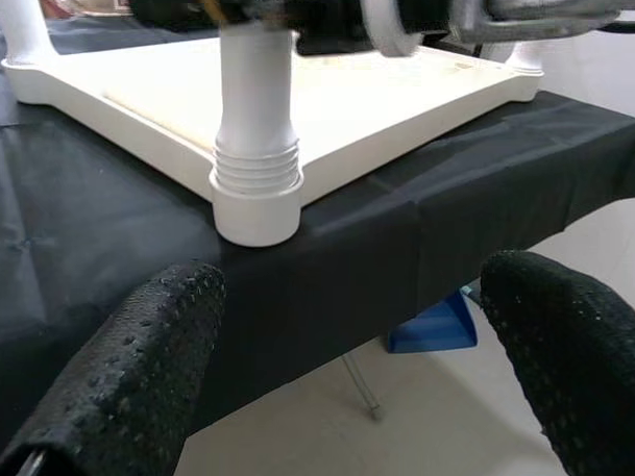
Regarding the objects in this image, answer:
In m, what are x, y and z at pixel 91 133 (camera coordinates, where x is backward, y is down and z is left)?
(-0.379, -0.093, 0.201)

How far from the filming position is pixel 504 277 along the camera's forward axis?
0.093m

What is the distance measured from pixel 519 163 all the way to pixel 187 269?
354 mm

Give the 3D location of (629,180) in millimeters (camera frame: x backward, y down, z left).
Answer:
(-499, -68, -372)

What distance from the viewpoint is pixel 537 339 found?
0.079 m

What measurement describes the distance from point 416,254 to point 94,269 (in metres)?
0.218

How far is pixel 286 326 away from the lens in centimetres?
27.9

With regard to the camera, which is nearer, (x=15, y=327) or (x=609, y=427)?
(x=609, y=427)

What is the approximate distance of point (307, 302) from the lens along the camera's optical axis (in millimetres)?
282

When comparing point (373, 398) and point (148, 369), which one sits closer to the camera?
point (148, 369)

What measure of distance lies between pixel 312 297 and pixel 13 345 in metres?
0.161

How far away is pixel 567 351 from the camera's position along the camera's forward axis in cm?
7.1

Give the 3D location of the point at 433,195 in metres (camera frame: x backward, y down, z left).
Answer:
(-0.320, -0.032, -0.087)

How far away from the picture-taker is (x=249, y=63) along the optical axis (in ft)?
0.676

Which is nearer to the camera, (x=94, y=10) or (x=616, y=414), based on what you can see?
(x=616, y=414)

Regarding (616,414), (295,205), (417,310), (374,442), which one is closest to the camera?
(616,414)

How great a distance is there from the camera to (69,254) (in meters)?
0.241

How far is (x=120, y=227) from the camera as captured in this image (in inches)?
10.47

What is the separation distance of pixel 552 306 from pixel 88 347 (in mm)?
78

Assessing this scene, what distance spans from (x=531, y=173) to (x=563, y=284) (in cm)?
33.3

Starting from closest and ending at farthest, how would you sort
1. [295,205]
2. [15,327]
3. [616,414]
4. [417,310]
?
[616,414]
[15,327]
[295,205]
[417,310]

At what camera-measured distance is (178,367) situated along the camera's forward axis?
0.072m
